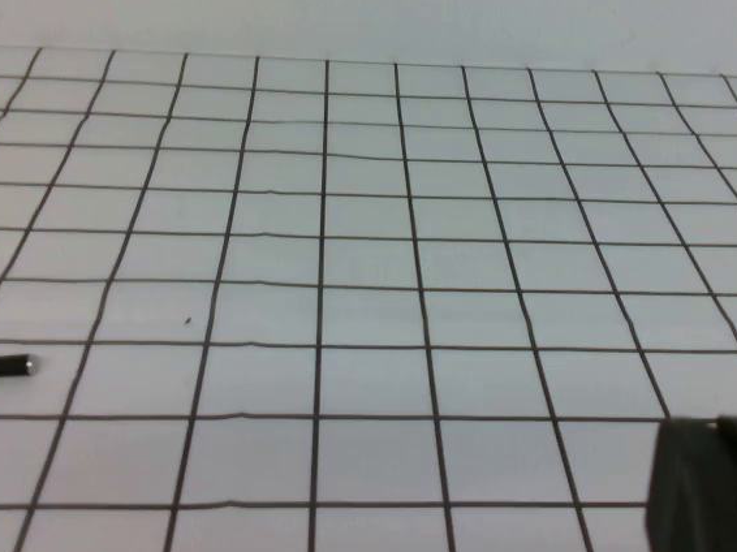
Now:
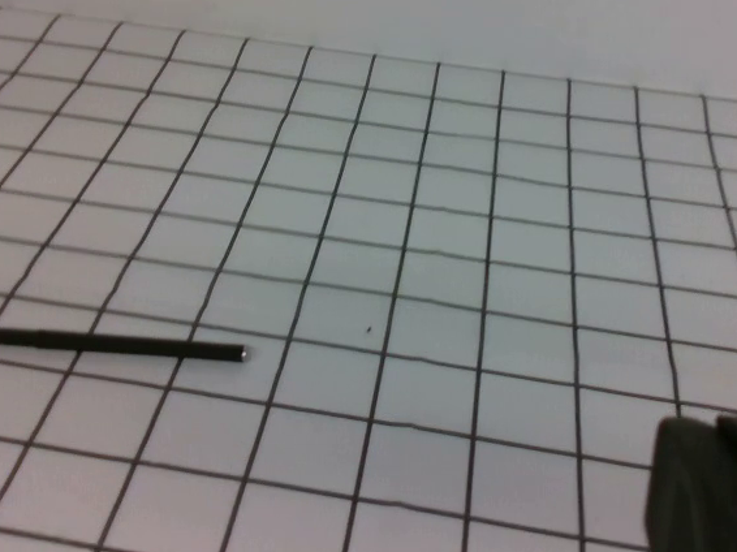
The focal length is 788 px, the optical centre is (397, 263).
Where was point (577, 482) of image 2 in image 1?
[436, 445]
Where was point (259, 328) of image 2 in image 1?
[52, 336]
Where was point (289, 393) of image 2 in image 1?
[90, 402]
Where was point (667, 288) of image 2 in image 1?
[515, 242]
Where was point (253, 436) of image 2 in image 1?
[43, 455]
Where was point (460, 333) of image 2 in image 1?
[295, 312]
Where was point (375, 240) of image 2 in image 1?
[193, 229]
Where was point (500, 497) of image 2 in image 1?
[349, 476]
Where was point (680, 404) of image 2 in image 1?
[540, 351]
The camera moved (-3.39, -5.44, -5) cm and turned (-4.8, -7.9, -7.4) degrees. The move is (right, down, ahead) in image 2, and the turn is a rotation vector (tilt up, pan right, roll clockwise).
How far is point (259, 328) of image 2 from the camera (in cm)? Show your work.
Match in image 1: (52, 336)
Lens distortion: small
With the camera's turn undone = (52, 336) rotated by (4.8, 7.9, 7.4) degrees = (173, 232)
Disparity in y = 232 - 328 = -96 px
Pixels from centre = 232 - 263 = -31 px
Depth = (focal length * move down - pixels from centre * move ahead) / disparity = (788 * (-5.44) - (-31) * (-5)) / (-96) = (-4286.72 - 155) / (-96) = -4441.72 / (-96) = 46.3 cm
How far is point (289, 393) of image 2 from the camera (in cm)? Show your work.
Match in image 1: (90, 402)
Lens distortion: small
With the camera's turn undone = (90, 402) rotated by (4.8, 7.9, 7.4) degrees = (201, 299)
Disparity in y = 299 - 393 = -94 px
Pixels from centre = 299 - 263 = 36 px
Depth = (focal length * move down - pixels from centre * move ahead) / disparity = (788 * (-5.44) - 36 * (-5)) / (-94) = (-4286.72 - (-180)) / (-94) = -4106.72 / (-94) = 43.7 cm
